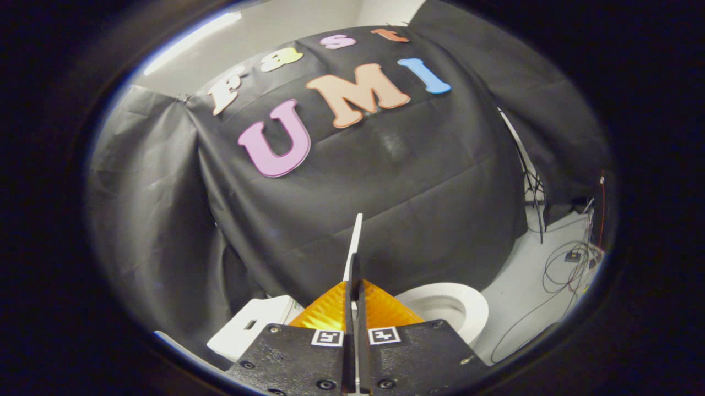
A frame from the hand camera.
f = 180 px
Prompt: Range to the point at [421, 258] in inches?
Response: 22.8 inches

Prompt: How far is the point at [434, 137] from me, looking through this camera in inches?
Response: 21.6 inches

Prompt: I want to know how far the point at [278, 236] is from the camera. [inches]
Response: 23.5 inches

